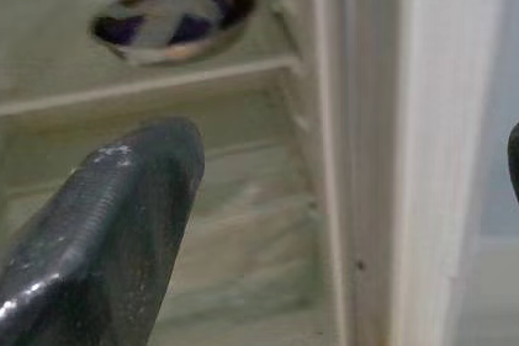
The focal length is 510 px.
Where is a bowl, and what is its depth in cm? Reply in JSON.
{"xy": [170, 20], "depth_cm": 46.9}
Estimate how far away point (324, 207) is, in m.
0.536
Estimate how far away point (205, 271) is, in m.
0.619
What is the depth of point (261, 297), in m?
0.689
